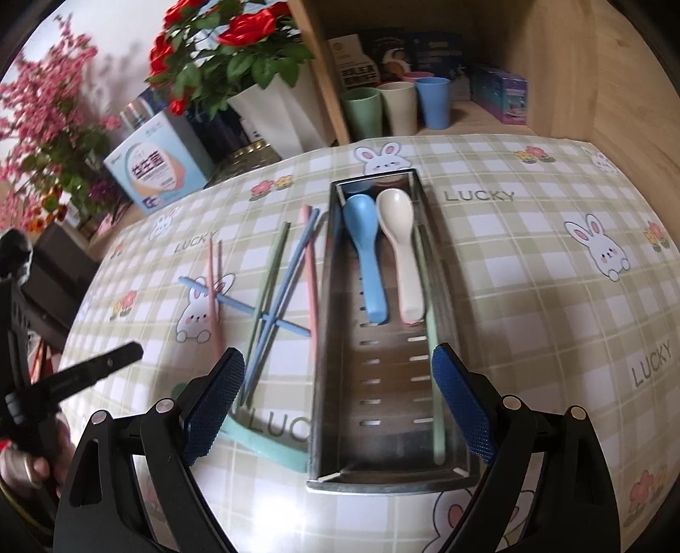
<question>How far away does the spot at pixel (188, 324) sit from the point where this was shot? No need to be exact.</question>
<answer>11 in</answer>
<question>How far away does the spot at pixel (467, 296) sit from the point where this was shot? No need to be exact.</question>
<answer>8 in</answer>
<question>How far away does the spot at pixel (311, 166) sit from the point where this was shot? No need to be exact.</question>
<answer>15 in</answer>
<question>How far away does the spot at pixel (436, 169) sit from the point where this was shot? No need to be exact.</question>
<answer>12 in</answer>
<question>How far away does the spot at pixel (330, 212) sit from the point where this was shot? No need to be exact.</question>
<answer>10 in</answer>
<question>How far away does the spot at pixel (299, 494) sit from the point where this was shot? No need to be exact.</question>
<answer>6 in</answer>
